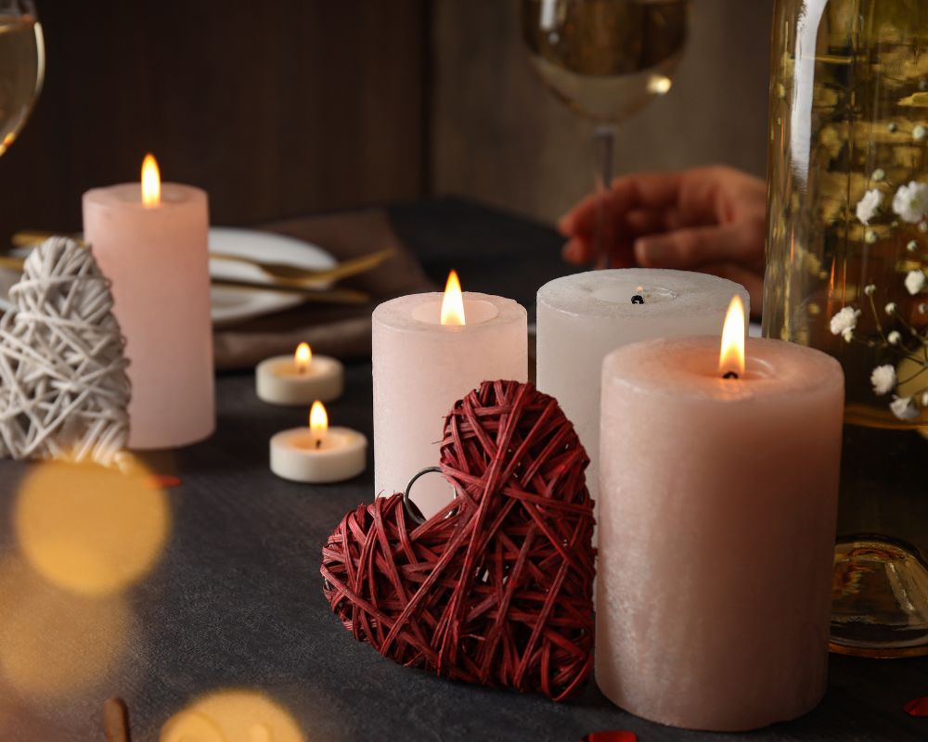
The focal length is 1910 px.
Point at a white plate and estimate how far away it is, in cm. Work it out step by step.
Pixel: (242, 272)
Edges: (210, 291), (317, 247)
Size in pixels = sqrt((317 - 210)^2 + (291 - 247)^2) = 116 px
Real size ≈ 6.4 cm
Distance from the camera = focal length * real size / size in pixels = 1910 * 6.4 / 116 = 105.4 cm
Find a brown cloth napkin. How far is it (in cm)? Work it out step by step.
Pixel: (321, 316)
Edges: (219, 368), (397, 238)
Size in pixels = sqrt((397 - 219)^2 + (368 - 238)^2) = 220 px
Real size ≈ 11.5 cm
Distance from the camera = focal length * real size / size in pixels = 1910 * 11.5 / 220 = 99.8 cm
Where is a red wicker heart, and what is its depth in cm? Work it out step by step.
Pixel: (480, 554)
Edges: (430, 668), (552, 398)
Size in pixels = sqrt((552 - 430)^2 + (668 - 398)^2) = 296 px
Real size ≈ 10.2 cm
Distance from the camera = focal length * real size / size in pixels = 1910 * 10.2 / 296 = 65.8 cm
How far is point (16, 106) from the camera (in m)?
0.842
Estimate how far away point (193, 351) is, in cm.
85.9
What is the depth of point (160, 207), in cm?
84.1
